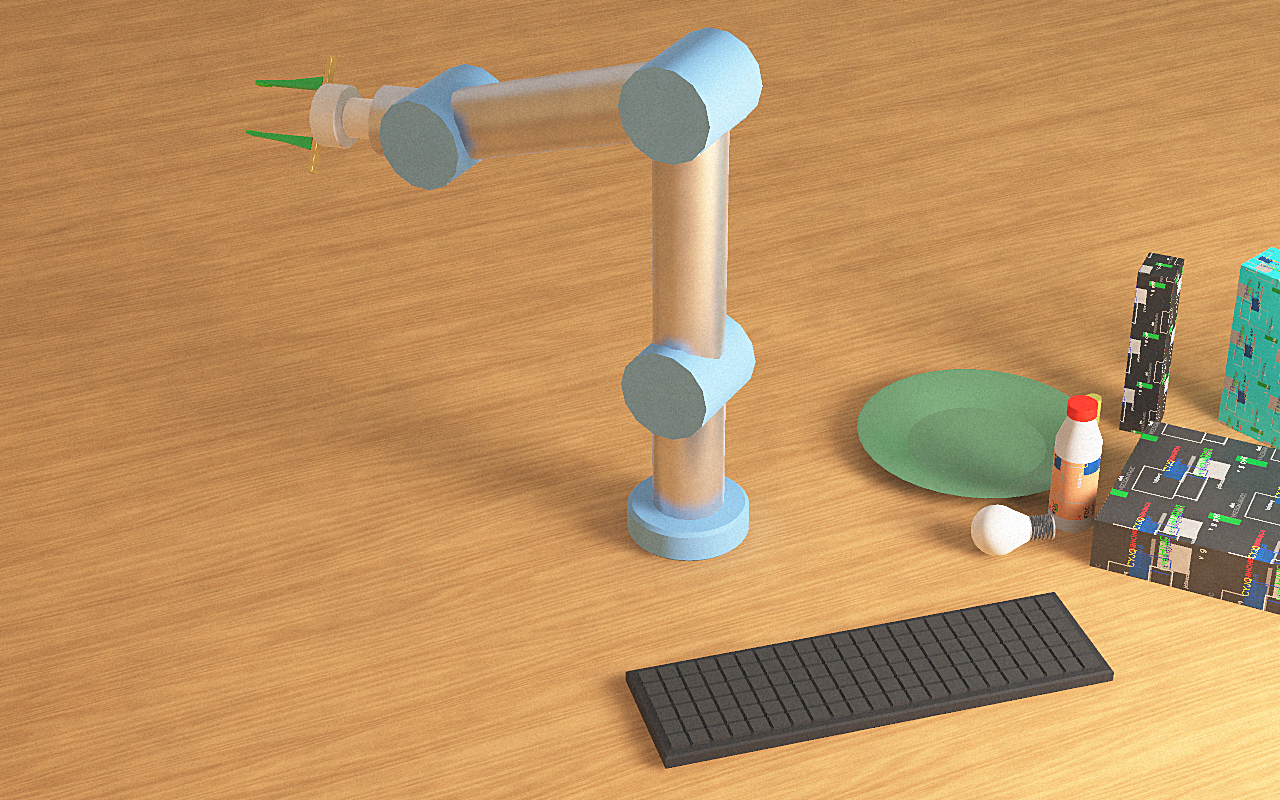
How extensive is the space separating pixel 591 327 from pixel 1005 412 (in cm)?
50.0

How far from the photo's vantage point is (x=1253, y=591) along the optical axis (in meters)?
2.244

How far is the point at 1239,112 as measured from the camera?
321.8 centimetres

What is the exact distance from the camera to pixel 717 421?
2.283m

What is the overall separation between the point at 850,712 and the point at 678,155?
527 mm

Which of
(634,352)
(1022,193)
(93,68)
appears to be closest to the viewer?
(634,352)

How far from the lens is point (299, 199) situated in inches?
118.69

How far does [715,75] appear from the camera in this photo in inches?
81.89

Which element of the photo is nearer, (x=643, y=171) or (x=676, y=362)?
(x=676, y=362)

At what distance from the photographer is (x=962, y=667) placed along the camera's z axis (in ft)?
7.062

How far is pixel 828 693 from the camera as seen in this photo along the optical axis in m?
2.122

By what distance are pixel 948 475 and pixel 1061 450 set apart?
15.9 centimetres

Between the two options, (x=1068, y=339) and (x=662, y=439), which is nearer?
(x=662, y=439)

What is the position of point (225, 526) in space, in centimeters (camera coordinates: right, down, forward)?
(-42.6, 13.0, 238.6)

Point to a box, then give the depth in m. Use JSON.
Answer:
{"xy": [1151, 341], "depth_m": 2.458}

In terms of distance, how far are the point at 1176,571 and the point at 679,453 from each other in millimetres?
500

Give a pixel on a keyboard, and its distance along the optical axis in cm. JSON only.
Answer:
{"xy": [863, 678], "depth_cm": 214.0}

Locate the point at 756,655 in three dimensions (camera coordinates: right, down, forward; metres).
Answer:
(0.109, 0.239, 2.174)

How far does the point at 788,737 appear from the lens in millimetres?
2080
